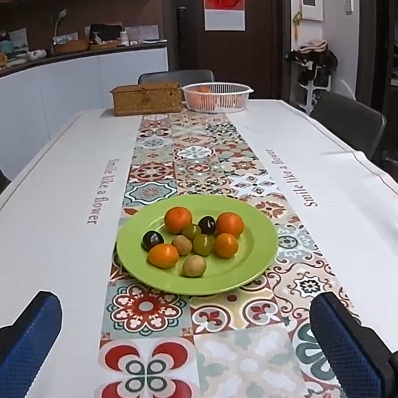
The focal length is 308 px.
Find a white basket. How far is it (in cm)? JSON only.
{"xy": [217, 96], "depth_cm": 103.5}
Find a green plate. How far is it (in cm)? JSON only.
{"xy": [242, 269], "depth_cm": 36.7}
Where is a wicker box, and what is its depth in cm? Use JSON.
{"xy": [145, 98], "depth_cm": 106.7}
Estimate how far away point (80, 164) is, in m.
0.719
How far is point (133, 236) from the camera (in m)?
0.430
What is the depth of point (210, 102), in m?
1.063
